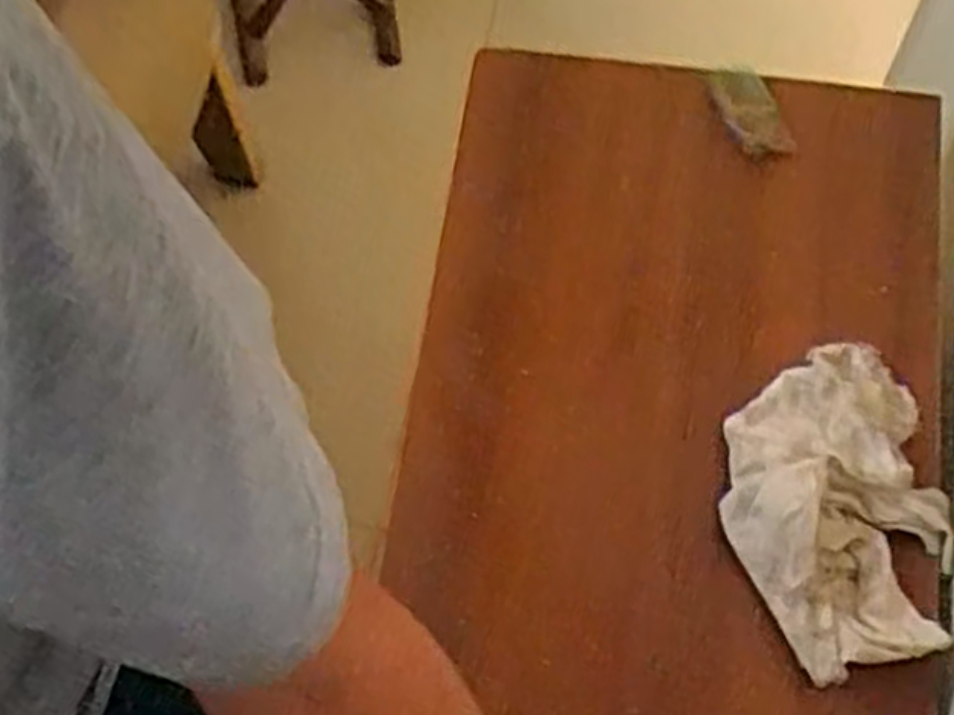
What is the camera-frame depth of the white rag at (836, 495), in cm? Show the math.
Edge pixels: (836, 342), (836, 685)
Physical size across the line of sight: about 24.7 cm
Size in pixels = 685 - 342 = 343 px
Focal length: about 1130 px
Depth = focal length * physical size / size in pixels = 1130 * 24.7 / 343 = 81.4 cm
